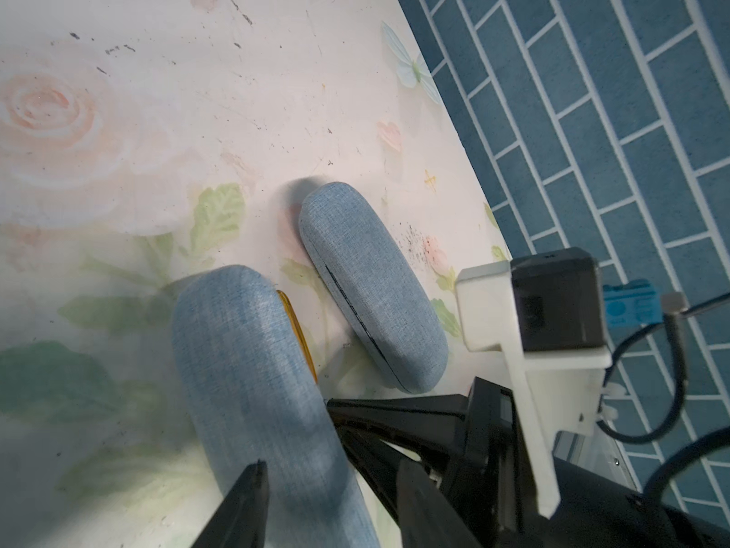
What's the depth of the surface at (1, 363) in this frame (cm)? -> 10.7
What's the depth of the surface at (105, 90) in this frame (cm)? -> 16.3
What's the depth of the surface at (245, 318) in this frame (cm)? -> 10.8
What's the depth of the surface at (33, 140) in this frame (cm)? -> 13.4
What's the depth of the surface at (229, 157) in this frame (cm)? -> 20.3
